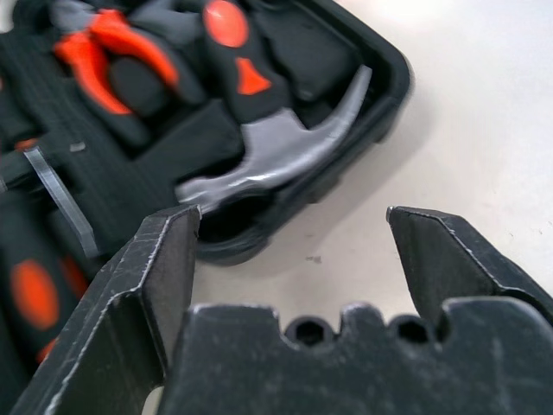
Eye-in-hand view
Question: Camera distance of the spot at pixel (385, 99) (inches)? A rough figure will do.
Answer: The spot at pixel (385, 99) has a depth from the camera of 6 in.

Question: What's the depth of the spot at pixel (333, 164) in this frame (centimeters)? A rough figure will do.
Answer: The distance from the camera to the spot at pixel (333, 164) is 15 cm.

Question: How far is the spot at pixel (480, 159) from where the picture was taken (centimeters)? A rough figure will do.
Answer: The range from the camera to the spot at pixel (480, 159) is 17 cm.

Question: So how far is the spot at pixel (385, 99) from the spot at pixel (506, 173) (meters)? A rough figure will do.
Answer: The spot at pixel (385, 99) and the spot at pixel (506, 173) are 0.07 m apart.

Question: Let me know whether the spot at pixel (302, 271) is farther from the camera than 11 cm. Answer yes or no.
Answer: Yes.

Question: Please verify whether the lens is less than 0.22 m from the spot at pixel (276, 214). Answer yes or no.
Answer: Yes.

